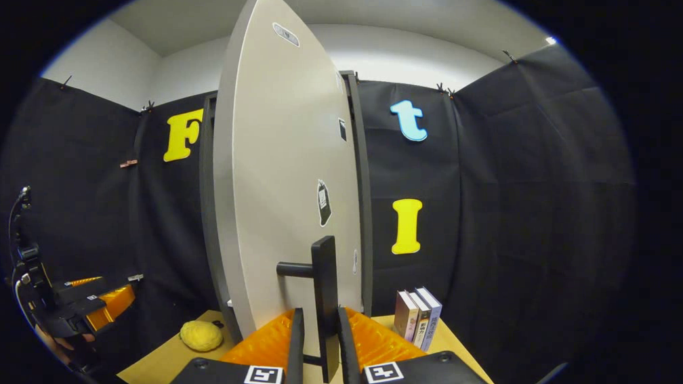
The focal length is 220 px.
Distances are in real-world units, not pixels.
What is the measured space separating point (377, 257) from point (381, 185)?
0.358 metres

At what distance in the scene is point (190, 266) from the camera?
0.763 m

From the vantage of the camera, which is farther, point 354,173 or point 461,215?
point 461,215

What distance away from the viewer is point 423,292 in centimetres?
55.6

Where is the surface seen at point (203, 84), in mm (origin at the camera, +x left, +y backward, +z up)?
(710, -864, 696)

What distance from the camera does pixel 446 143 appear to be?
0.954m

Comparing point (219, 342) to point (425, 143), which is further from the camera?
point (425, 143)

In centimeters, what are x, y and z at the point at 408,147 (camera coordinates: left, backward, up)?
(-31.2, -94.7, 23.5)

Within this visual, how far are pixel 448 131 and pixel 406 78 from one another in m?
0.398

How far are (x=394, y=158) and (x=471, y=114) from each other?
48.8 centimetres

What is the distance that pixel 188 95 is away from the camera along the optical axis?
85.1 centimetres

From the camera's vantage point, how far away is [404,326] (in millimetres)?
495

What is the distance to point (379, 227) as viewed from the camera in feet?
3.018

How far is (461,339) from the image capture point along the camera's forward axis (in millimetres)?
707

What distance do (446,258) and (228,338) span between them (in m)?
1.003

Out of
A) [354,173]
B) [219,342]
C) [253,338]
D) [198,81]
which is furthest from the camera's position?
[198,81]

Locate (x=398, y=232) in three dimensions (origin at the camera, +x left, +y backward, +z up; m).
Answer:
(-0.257, -0.922, -0.198)

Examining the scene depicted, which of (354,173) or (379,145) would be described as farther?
(379,145)

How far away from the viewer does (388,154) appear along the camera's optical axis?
37.03 inches

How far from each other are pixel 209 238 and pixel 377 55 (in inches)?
51.07

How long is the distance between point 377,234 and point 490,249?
51.8cm

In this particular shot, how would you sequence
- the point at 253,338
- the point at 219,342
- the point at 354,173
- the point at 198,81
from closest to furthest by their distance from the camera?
the point at 253,338, the point at 354,173, the point at 219,342, the point at 198,81

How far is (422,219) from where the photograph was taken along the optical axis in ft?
3.044
